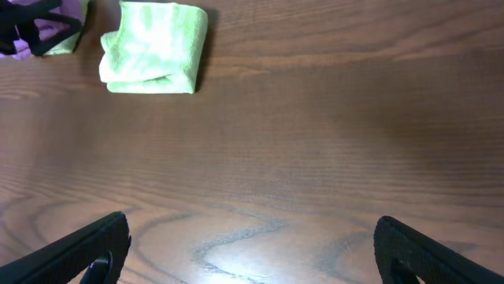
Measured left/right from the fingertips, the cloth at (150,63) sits 13 centimeters left.
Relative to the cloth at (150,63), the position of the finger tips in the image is lower.
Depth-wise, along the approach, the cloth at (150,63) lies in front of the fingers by 28 centimeters.
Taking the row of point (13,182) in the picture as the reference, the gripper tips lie below it.
